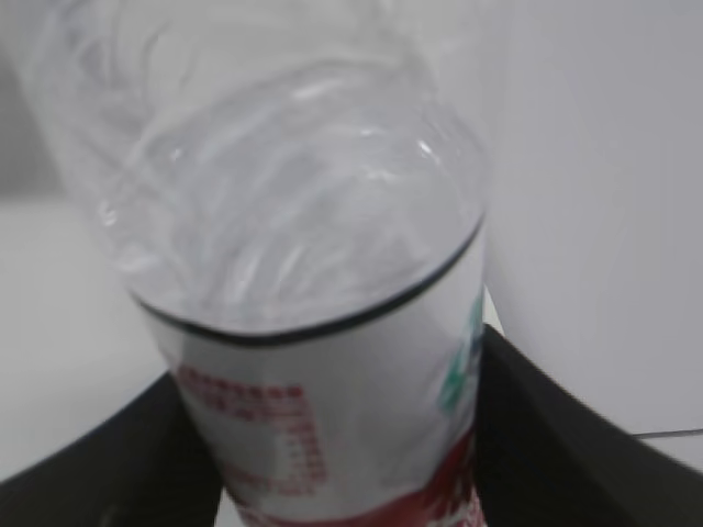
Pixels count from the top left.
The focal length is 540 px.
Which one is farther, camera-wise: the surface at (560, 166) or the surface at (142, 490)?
The surface at (560, 166).
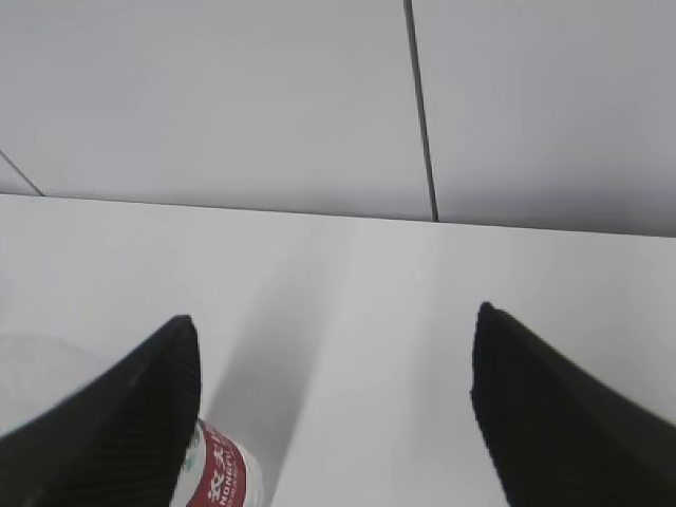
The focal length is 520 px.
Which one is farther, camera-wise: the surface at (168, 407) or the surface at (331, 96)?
The surface at (331, 96).
